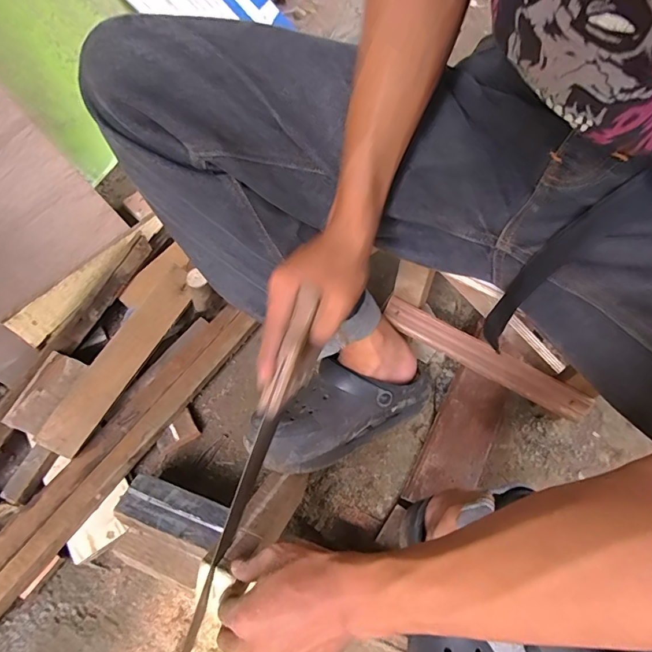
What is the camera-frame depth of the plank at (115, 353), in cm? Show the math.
Edges: (186, 265), (46, 449)
Actual size across the line of sight ≈ 32.9 cm
Size in pixels = √((186 - 46)² + (449 - 265)²) = 231 px
Focal length ≈ 430 px
Depth = focal length · actual size / size in pixels = 430 · 32.9 / 231 = 61.2 cm
